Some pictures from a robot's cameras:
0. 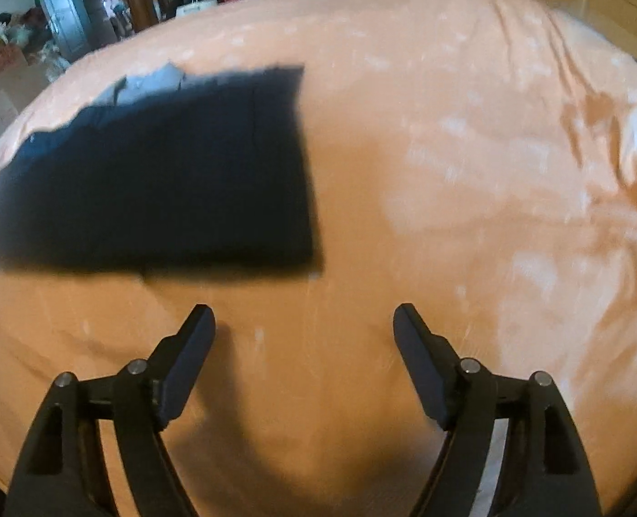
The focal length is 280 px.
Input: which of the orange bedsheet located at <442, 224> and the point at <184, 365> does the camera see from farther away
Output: The orange bedsheet located at <442, 224>.
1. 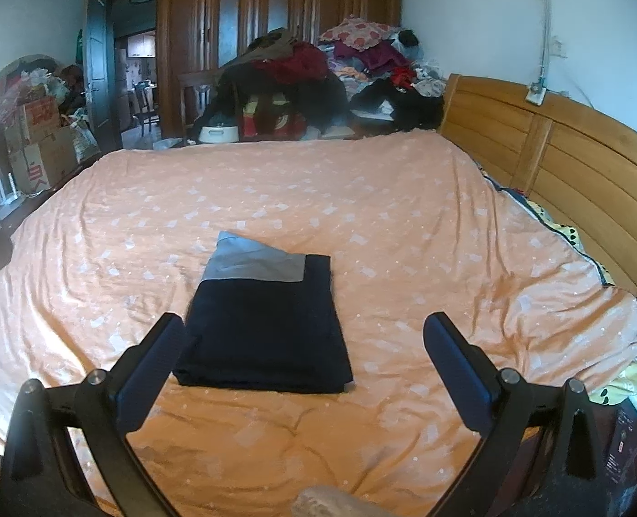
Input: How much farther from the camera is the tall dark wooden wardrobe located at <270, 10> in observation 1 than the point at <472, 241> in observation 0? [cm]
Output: 127.7 cm.
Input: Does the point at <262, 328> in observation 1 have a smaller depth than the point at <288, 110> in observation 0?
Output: No.
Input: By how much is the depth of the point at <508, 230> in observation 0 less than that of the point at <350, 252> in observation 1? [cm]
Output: 49.9 cm.
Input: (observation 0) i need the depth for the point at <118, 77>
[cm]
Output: About 31.6 cm.
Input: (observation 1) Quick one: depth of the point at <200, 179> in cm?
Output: About 86.4 cm.
